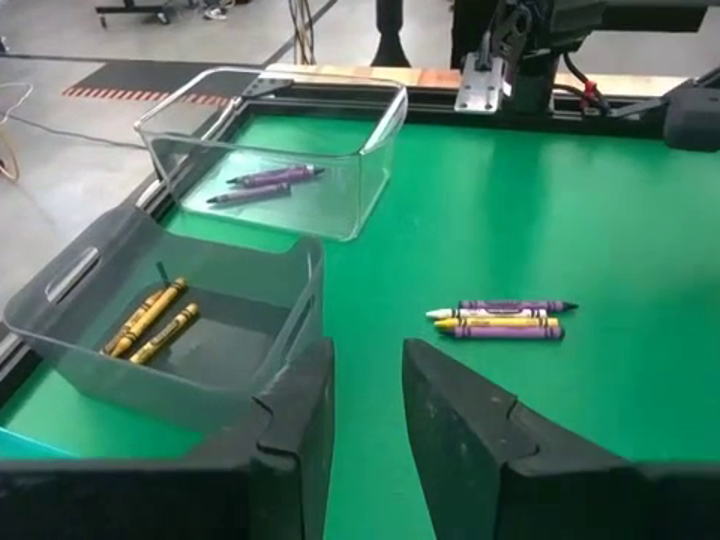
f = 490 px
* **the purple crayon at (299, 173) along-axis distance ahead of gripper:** 330 mm
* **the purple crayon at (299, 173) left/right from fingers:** left by 34 mm
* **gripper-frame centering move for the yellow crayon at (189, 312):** left by 124 mm / down by 113 mm
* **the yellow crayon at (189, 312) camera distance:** 405 mm
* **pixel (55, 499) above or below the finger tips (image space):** below
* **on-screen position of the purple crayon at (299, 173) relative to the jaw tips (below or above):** above
